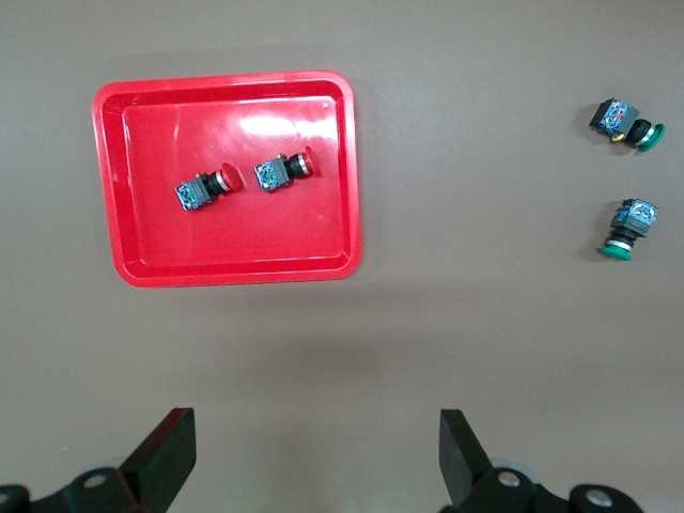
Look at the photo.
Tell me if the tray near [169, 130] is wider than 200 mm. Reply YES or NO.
YES
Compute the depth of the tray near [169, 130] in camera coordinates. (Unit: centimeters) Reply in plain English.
The camera is separated from the tray near [169, 130] by 55.1 cm.
